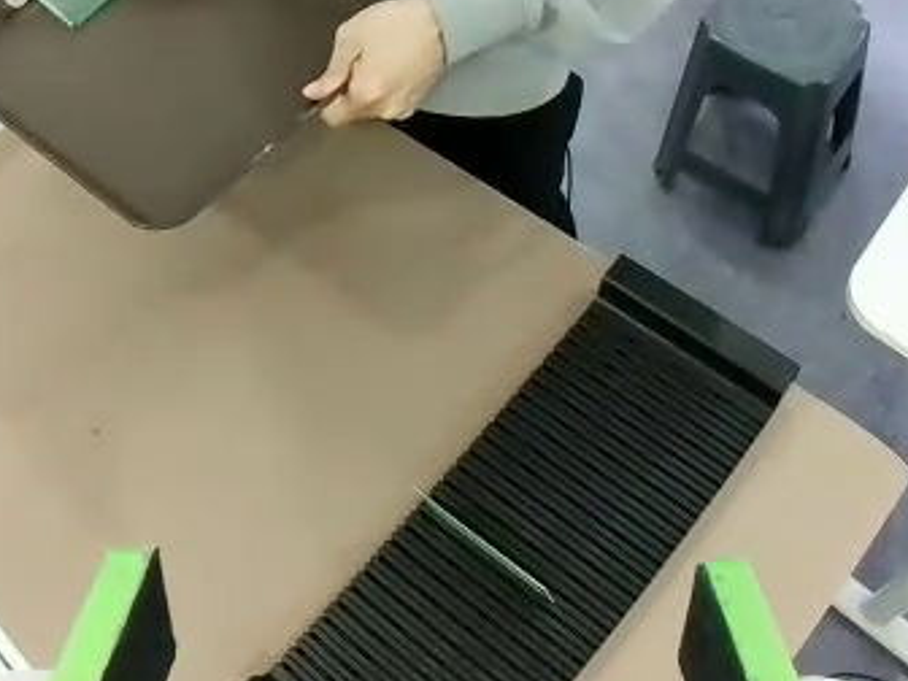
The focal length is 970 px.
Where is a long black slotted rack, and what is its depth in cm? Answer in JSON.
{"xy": [441, 658], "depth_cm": 67.8}
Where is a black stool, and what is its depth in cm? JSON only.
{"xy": [782, 39], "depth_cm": 155.1}
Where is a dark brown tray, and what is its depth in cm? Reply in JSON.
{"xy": [158, 104], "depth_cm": 75.2}
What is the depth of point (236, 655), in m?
0.717
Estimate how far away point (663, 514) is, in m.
0.704
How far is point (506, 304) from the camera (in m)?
0.834
